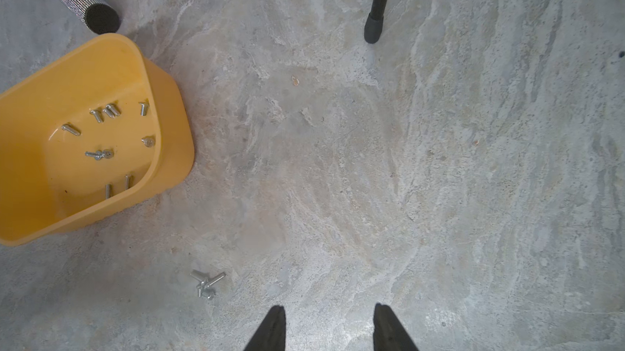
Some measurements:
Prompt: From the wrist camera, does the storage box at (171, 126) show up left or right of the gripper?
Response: Left

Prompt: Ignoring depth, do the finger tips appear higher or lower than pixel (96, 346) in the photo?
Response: Higher

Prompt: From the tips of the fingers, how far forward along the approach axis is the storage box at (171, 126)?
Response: About 19.3 centimeters

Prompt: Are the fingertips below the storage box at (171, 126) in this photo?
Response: Yes

